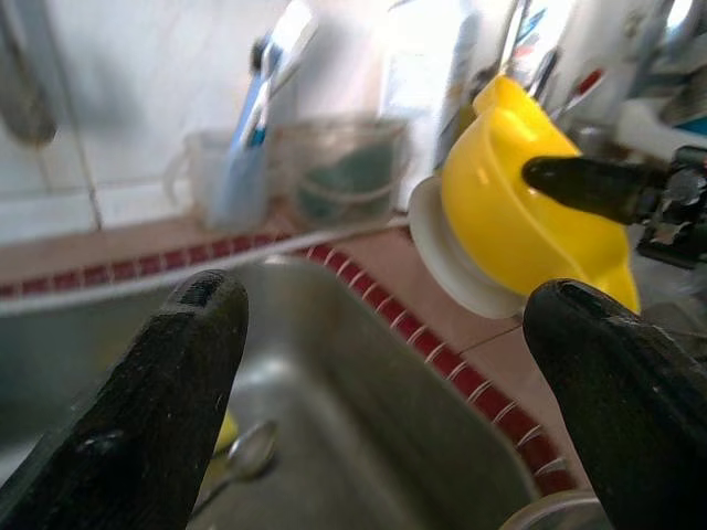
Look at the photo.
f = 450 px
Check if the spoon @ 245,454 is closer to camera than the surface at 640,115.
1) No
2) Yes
2
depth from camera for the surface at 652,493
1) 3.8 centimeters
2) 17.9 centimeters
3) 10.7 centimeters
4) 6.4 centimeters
4
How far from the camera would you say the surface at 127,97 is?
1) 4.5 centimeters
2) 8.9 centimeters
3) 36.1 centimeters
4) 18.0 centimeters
3
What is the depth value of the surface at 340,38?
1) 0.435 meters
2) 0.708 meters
1
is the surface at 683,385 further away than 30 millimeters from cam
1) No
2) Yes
2
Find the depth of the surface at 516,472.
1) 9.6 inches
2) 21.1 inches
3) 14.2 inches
1
